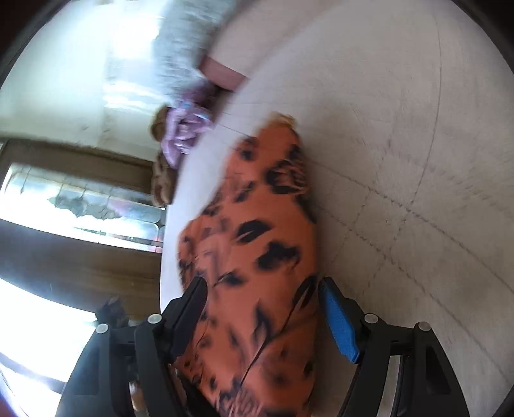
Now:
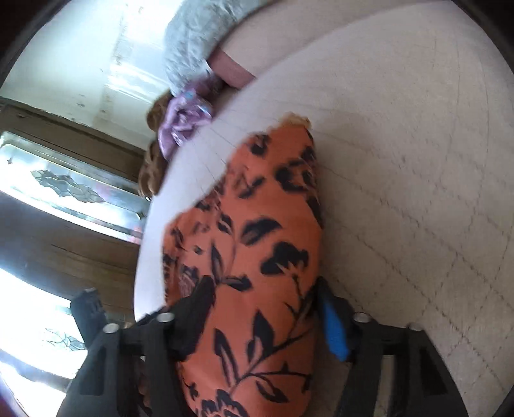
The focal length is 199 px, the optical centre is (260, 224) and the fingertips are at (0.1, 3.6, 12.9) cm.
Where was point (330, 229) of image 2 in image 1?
[323, 223]
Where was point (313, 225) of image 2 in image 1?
[304, 221]
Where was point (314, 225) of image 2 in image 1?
[306, 221]
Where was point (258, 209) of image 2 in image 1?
[251, 211]
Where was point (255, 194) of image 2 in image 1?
[247, 197]
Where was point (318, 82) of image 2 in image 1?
[303, 78]
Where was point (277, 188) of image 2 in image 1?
[267, 189]
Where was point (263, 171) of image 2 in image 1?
[253, 175]
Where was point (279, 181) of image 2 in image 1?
[269, 183]
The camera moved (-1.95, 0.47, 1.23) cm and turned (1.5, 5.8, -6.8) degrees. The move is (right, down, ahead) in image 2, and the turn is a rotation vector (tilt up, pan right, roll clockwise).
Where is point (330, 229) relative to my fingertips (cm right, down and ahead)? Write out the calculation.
In image 1: (323, 223)
Lens distortion: small
With the camera's turn undone = (323, 223) rotated by (-1.5, -5.8, 6.8) degrees = (301, 234)
Shift in x = 301 - 330 = -29 px
Pixels from centre = 301 - 260 = 41 px
Depth = (focal length * move right - pixels from centre * move ahead) / shift = (199 * (-1.95) - 41 * 1.23) / (-29) = (-388.05 - 50.43) / (-29) = -438.48 / (-29) = 15.1 cm
Right of the camera: about 5.6 cm
Down from the camera: about 0.3 cm
From the fingertips = (right, down, depth) - fingertips = (5.6, 0.3, 15.1) - (0.1, 3.6, 12.9) = (5.5, -3.3, 2.2) cm
Would closing now pinch that exact spot? no
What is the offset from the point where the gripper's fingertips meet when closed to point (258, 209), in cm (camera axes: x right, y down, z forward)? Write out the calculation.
In image 1: (251, 211)
Lens distortion: small
With the camera's turn undone = (251, 211) rotated by (-1.5, -5.8, 6.8) degrees = (232, 214)
Shift in x = 232 - 258 = -26 px
Pixels from centre = 232 - 260 = -28 px
Depth = (focal length * move right - pixels from centre * move ahead) / shift = (199 * (-1.95) - (-28) * 1.23) / (-26) = (-388.05 - (-34.44)) / (-26) = -353.61 / (-26) = 13.6 cm
Right of the camera = (x - centre x) * depth / focal length = (258 - 260) * 13.6 / 199 = -0.1 cm
Down from the camera = (y - centre y) * depth / focal length = (209 - 224) * 13.6 / 199 = -1.0 cm
From the fingertips = (right, down, depth) - fingertips = (-0.1, -1.0, 13.6) - (0.1, 3.6, 12.9) = (-0.2, -4.6, 0.7) cm
Would closing now pinch that exact spot? no
